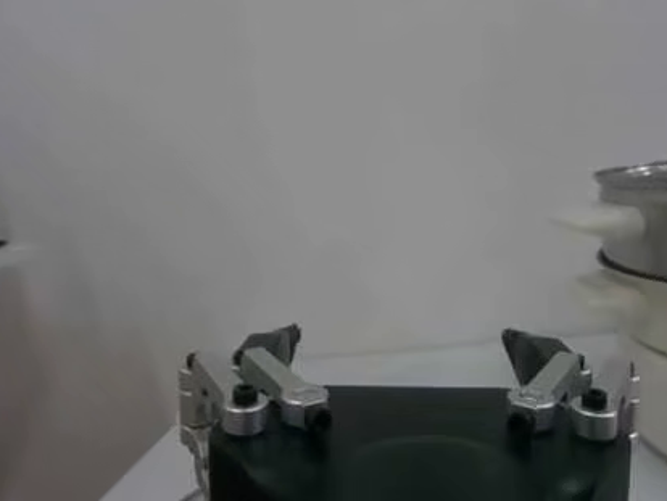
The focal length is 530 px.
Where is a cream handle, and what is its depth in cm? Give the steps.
Location: (613, 221)
Endpoints: (553, 221), (643, 221)
Size in the image = 643 - 553 = 90 px
Physical size: about 6.9 cm
Distance from the camera = focal length * physical size / size in the image = 530 * 6.9 / 90 = 40.6 cm
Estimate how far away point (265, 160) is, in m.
0.696
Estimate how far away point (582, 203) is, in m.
0.661
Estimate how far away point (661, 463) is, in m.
0.406
